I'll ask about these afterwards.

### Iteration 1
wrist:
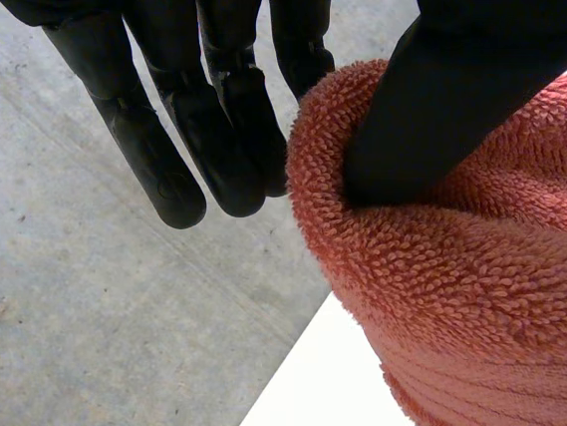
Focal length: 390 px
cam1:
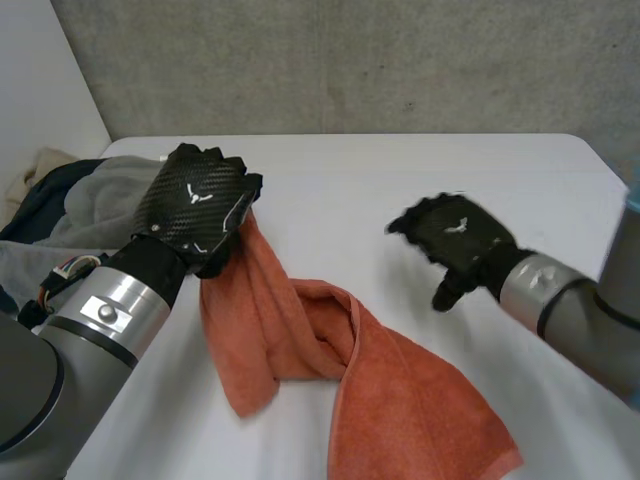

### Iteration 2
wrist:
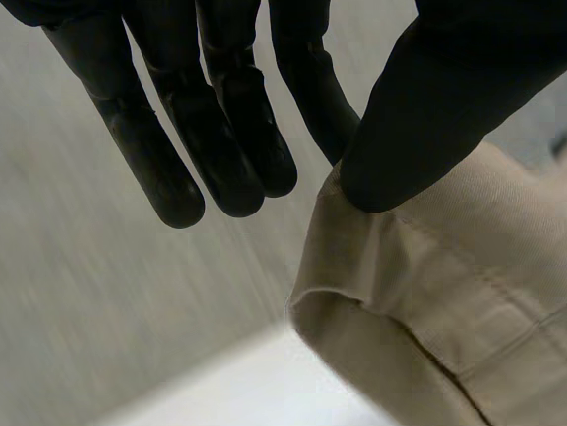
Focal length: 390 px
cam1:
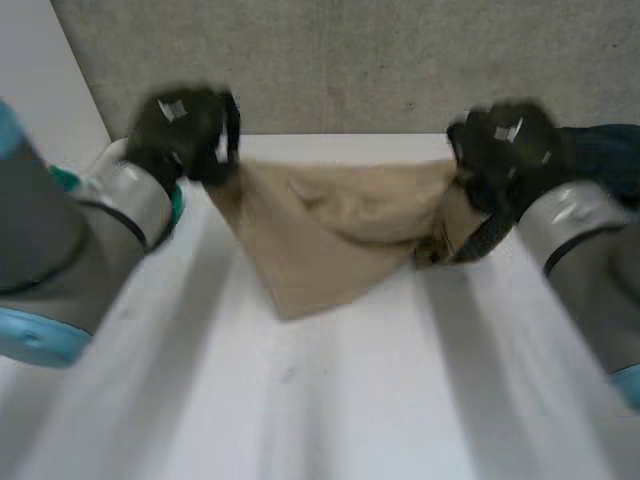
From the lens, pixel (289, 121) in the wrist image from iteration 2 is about 703 mm away.
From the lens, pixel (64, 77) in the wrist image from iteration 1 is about 698 mm away.
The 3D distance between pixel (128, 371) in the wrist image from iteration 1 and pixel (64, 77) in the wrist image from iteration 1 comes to 521 mm.
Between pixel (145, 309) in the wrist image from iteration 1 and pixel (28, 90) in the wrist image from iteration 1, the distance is 427 mm.
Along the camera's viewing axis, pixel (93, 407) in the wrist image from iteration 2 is 578 mm out.
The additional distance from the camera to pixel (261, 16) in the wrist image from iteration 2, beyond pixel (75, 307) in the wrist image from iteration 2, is 116 mm.
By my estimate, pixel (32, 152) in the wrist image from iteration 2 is 560 mm from the camera.
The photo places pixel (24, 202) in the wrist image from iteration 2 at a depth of 554 mm.
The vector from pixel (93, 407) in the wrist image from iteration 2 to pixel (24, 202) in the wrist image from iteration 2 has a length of 320 mm.
